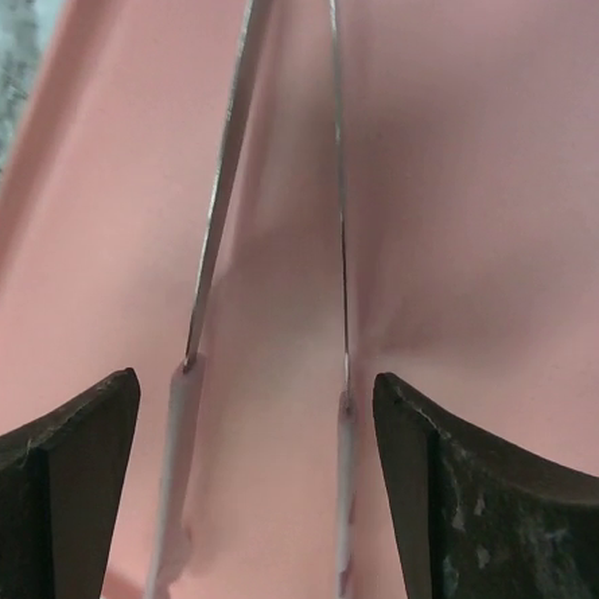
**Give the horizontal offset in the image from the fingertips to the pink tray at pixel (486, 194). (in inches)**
2.4 inches right

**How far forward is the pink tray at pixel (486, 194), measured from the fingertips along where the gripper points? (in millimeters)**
30 millimeters

